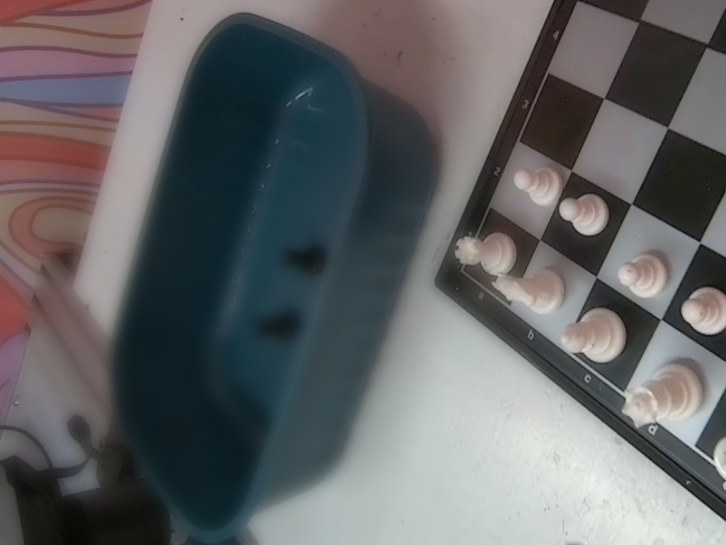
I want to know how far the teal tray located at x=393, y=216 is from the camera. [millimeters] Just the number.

307

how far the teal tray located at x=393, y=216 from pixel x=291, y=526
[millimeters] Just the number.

204

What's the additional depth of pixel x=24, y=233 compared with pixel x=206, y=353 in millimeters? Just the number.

213

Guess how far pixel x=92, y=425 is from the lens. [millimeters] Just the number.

592

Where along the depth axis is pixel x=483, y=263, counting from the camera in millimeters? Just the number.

275

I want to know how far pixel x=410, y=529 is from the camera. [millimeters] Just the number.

334

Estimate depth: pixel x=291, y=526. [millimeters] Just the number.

406

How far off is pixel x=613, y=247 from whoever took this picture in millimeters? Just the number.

236

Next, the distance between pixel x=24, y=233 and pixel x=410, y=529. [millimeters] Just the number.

503

